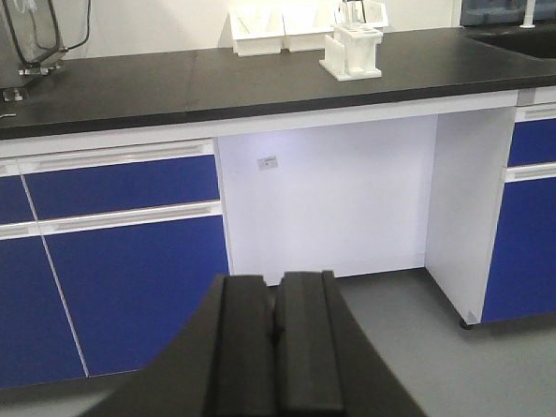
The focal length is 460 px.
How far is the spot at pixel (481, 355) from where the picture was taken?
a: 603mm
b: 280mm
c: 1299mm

c

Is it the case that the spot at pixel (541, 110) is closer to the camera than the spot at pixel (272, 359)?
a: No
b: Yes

a

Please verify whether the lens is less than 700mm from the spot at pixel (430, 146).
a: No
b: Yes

a

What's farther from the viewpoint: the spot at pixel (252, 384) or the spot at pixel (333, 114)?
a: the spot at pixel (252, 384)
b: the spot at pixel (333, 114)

b

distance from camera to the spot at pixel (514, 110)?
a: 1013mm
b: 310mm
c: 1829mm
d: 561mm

a

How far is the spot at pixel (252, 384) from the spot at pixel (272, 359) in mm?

8mm

